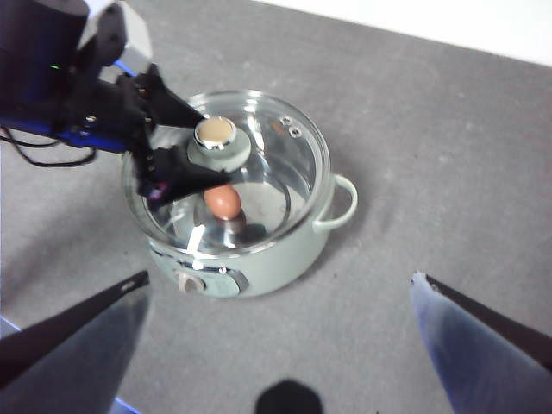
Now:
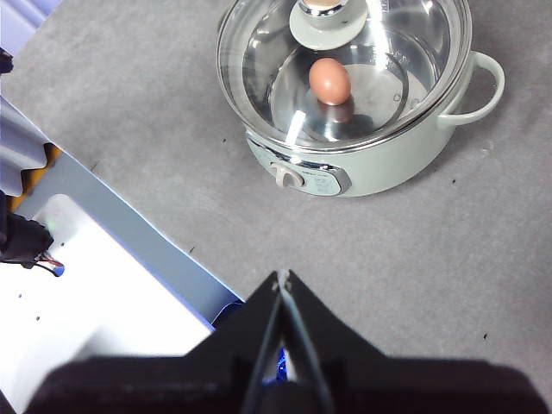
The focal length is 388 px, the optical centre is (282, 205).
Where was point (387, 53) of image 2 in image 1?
[271, 174]
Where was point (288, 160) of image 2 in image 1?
[190, 267]
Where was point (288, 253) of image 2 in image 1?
[192, 359]
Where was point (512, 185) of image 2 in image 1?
[380, 276]
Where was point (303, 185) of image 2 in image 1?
[204, 288]
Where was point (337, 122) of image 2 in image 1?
[232, 232]
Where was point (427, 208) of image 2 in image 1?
[316, 301]
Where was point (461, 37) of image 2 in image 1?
[322, 162]
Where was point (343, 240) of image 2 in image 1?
[246, 339]
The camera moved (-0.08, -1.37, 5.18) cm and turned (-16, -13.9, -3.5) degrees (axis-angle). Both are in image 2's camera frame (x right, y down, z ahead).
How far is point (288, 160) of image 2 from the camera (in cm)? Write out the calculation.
In image 1: (190, 267)
Lens distortion: small
Without the rotation = (190, 267) rotated by (16, 13.9, 3.5) degrees = (286, 155)
Disparity in y = 155 - 160 = -5 px, too small to triangulate
Estimated depth ≈ 37.4 cm
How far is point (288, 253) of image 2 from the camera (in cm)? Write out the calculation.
In image 1: (192, 359)
Lens distortion: small
Without the rotation = (192, 359) rotated by (16, 13.9, 3.5) degrees = (286, 238)
Disparity in y = 238 - 253 = -15 px
Pixels from centre = 238 - 205 = 33 px
Depth = (focal length * move down - pixels from centre * move ahead) / disparity = (388 * (-1.37) - 33 * 5.18) / (-15) = (-531.56 - 170.94) / (-15) = -702.5 / (-15) = 46.8 cm
